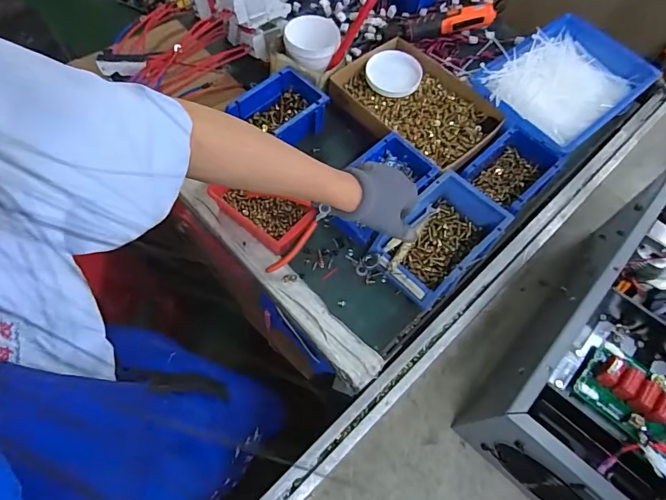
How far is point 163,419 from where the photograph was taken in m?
0.431

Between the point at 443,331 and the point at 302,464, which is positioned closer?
the point at 302,464

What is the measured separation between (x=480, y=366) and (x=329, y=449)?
0.803 ft

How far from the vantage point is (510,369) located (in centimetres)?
59.8

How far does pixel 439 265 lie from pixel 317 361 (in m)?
0.334

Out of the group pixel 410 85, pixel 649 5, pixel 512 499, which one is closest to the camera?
pixel 512 499

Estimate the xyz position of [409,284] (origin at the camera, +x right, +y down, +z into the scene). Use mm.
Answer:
(109, 48, 590)

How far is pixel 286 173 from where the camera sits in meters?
0.446

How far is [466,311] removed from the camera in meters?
0.643

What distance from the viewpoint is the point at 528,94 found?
718 millimetres

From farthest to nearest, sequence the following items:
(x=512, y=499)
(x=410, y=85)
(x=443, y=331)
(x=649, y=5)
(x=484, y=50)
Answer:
(x=649, y=5), (x=484, y=50), (x=410, y=85), (x=443, y=331), (x=512, y=499)

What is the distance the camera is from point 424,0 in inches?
35.28

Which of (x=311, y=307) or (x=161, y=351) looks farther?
(x=311, y=307)

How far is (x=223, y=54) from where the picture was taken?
0.763m

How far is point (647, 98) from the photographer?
2.723 ft

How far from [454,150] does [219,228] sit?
0.401 metres

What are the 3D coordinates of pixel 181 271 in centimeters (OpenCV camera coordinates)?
(-36.1, 5.2, 99.1)

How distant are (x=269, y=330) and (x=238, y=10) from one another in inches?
25.70

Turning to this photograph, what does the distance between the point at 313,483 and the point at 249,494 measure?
0.104 m

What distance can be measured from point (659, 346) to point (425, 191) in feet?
1.098

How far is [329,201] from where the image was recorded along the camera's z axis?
0.471 m

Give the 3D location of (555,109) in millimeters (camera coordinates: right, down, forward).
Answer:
(377, -238, 708)

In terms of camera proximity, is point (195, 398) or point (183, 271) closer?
point (195, 398)
